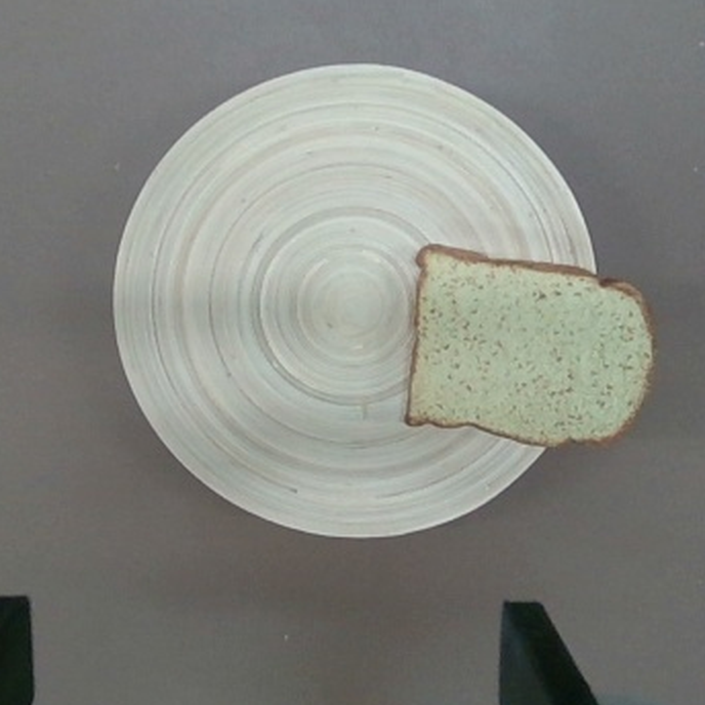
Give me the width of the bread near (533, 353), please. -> Around 13.6 cm
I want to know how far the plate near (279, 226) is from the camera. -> Around 50.4 cm
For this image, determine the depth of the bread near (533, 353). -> Around 47.0 cm
